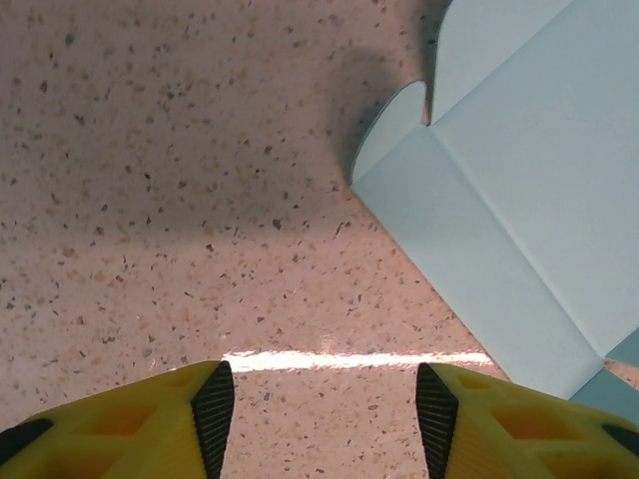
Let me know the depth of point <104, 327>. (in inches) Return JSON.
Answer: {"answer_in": 6.0}
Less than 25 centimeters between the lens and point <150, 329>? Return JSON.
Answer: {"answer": true}
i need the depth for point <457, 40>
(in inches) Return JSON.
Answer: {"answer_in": 5.9}
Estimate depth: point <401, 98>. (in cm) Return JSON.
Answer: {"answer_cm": 13.4}
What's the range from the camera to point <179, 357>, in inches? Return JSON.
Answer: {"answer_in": 6.2}
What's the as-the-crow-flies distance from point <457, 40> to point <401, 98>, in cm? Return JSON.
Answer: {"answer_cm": 4.1}
